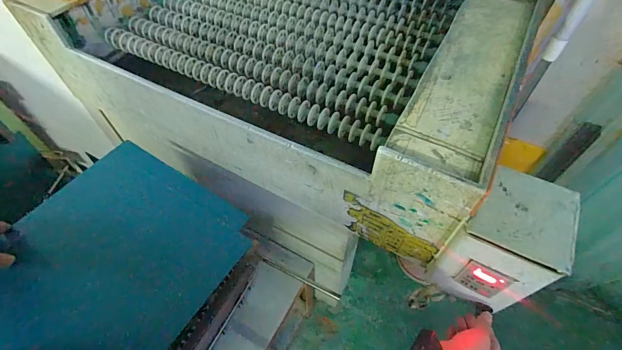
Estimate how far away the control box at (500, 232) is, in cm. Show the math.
Endpoints: (543, 180), (494, 310)
True size ≈ 22.1 cm
Apparent size = √((543 - 494)² + (310 - 180)²) = 139 px
Focal length ≈ 330 px
Depth = focal length × true size / apparent size = 330 × 22.1 / 139 = 52.5 cm
